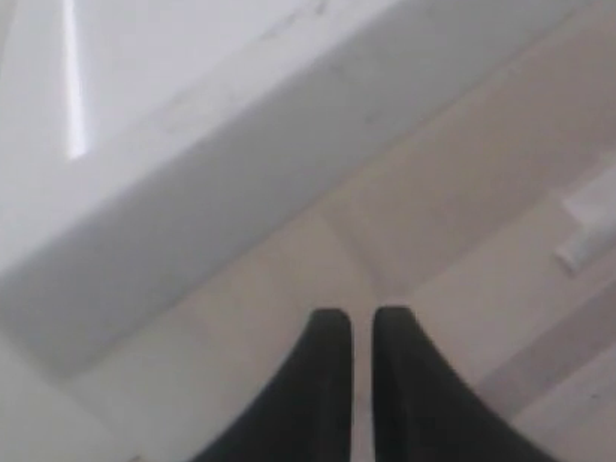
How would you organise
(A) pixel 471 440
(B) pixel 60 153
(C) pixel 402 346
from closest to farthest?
(A) pixel 471 440
(C) pixel 402 346
(B) pixel 60 153

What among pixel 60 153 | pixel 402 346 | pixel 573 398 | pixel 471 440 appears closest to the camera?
pixel 471 440

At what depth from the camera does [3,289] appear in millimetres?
104

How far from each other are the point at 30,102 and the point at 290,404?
102 mm

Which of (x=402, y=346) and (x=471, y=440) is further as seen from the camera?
(x=402, y=346)

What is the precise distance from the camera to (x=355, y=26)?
0.101 m

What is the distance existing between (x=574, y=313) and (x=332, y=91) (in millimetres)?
110

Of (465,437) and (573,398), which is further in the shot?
(573,398)

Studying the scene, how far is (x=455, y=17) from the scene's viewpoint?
0.102 meters

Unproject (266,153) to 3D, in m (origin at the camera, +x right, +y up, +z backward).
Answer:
(-0.006, 0.011, -0.105)

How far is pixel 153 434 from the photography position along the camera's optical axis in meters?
0.128

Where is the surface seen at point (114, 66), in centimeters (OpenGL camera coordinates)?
(-3.8, 3.3, -14.8)

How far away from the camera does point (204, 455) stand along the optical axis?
0.075 meters

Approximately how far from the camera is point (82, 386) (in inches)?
4.55

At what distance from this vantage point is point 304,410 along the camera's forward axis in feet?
0.272

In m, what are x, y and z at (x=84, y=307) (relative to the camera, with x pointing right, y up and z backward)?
(-0.031, -0.011, -0.108)

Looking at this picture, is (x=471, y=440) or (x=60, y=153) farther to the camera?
(x=60, y=153)

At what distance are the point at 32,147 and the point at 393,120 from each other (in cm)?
6.7

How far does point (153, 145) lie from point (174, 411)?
0.047 meters

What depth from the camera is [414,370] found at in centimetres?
9.2

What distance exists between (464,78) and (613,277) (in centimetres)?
9.7

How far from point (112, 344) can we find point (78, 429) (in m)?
0.338

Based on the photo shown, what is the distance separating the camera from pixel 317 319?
0.108 m
